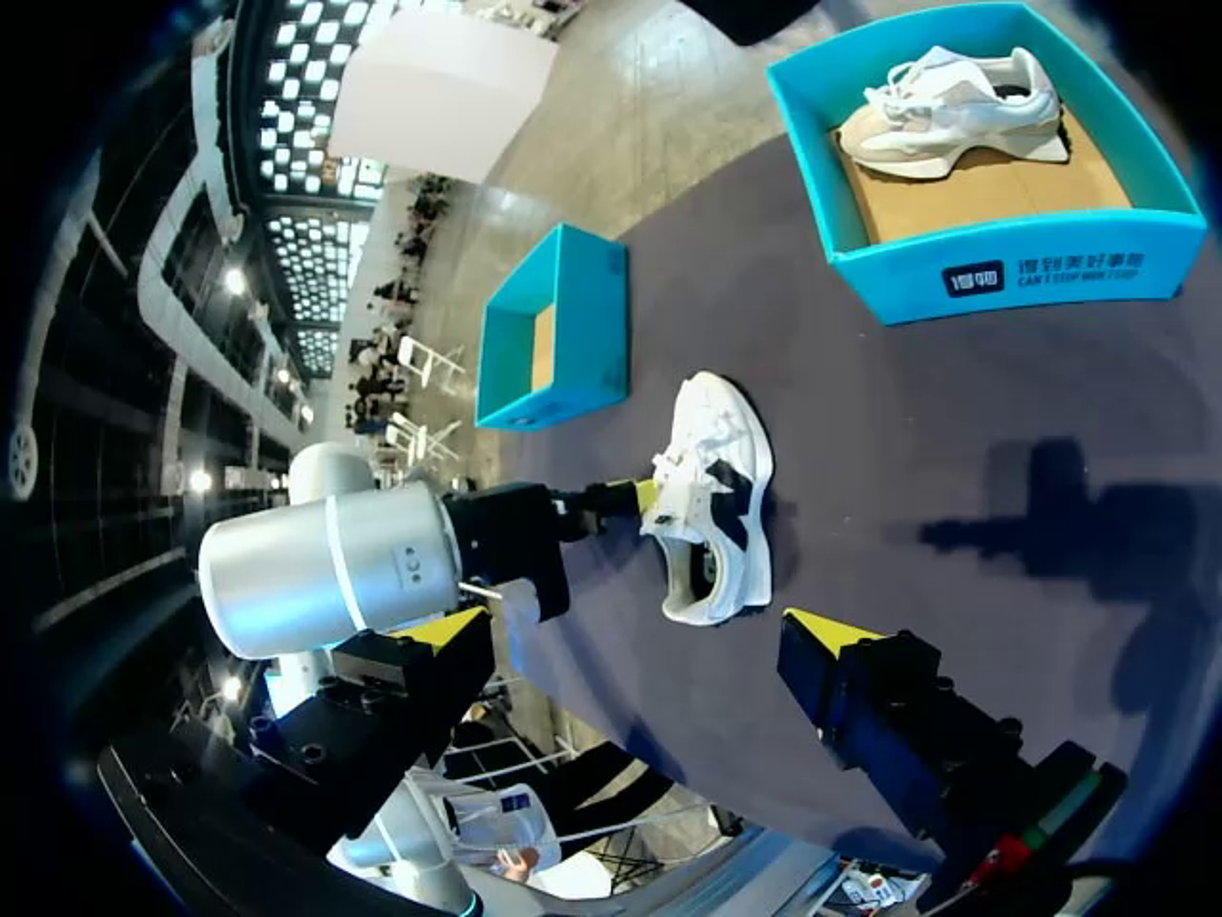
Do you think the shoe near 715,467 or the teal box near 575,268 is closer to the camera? shoe
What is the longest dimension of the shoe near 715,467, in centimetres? 28.0
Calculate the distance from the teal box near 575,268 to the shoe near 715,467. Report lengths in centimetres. 40.5
